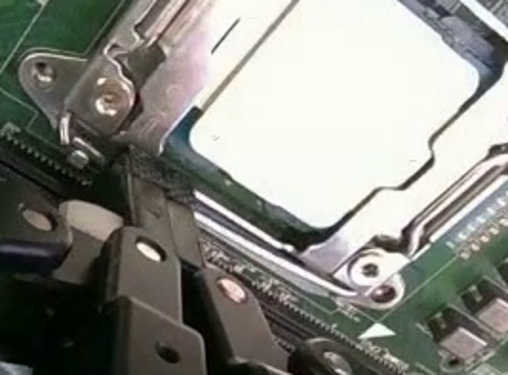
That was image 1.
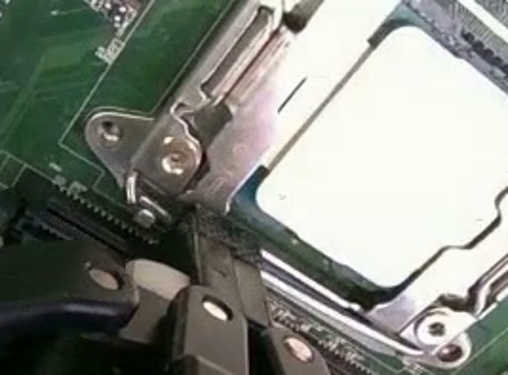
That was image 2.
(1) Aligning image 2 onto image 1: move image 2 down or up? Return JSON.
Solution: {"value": "up"}
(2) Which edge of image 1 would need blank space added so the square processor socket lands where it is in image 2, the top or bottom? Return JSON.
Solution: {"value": "top"}
